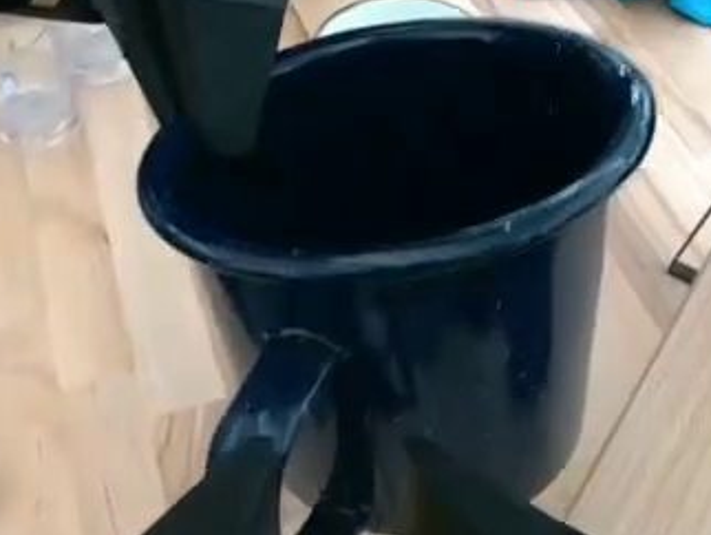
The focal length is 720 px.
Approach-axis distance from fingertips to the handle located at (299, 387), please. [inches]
The handle located at (299, 387): 0.4 inches.
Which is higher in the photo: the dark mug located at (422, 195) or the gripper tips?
The dark mug located at (422, 195) is higher in the photo.
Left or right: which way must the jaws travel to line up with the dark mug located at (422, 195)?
Right, judging by the image.
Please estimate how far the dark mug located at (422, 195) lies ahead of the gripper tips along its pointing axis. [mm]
About 102 millimetres, forward only.
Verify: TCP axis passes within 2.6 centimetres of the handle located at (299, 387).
Yep
